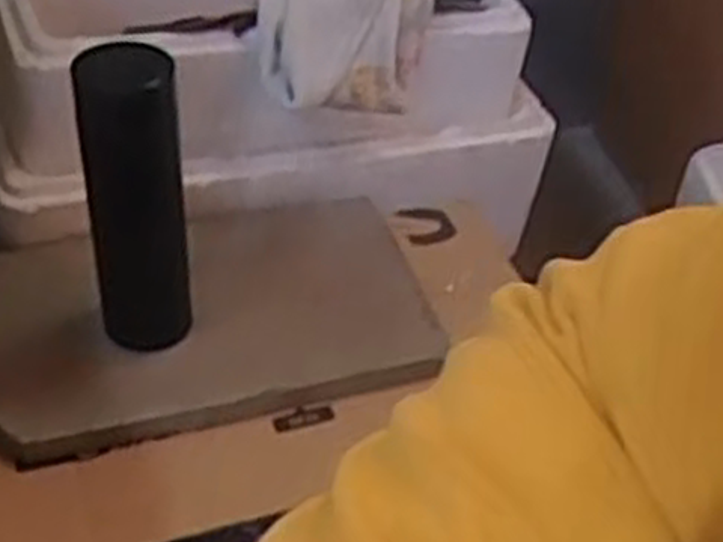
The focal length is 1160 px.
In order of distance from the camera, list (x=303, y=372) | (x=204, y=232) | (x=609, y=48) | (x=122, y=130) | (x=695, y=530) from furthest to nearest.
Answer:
(x=609, y=48) → (x=204, y=232) → (x=303, y=372) → (x=122, y=130) → (x=695, y=530)

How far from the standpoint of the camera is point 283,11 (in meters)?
0.872

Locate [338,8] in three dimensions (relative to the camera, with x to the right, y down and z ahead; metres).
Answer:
(-0.018, -0.199, 0.890)

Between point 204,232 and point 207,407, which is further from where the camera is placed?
point 204,232

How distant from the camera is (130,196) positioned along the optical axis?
754mm

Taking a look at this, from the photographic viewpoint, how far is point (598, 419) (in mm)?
316

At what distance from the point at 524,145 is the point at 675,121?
56.3 centimetres

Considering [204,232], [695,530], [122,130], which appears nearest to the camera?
[695,530]

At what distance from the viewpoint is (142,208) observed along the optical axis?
76.3cm

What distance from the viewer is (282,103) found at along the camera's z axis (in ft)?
2.947

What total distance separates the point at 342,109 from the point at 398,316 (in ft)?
0.587

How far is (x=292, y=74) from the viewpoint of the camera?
2.907 ft

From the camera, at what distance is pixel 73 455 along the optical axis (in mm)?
759

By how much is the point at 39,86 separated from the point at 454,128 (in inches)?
13.53

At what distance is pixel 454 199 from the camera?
105.2 cm

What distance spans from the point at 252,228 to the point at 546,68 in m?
0.684

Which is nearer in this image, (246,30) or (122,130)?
(122,130)

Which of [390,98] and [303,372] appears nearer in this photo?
[303,372]

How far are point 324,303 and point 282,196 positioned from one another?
0.129 m

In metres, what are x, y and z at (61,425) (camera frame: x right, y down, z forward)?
(-0.195, 0.100, 0.758)

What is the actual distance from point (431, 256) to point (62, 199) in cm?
28.5

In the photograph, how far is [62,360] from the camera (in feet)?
2.607

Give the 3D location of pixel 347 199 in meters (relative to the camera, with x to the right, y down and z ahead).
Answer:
(-0.012, -0.059, 0.963)
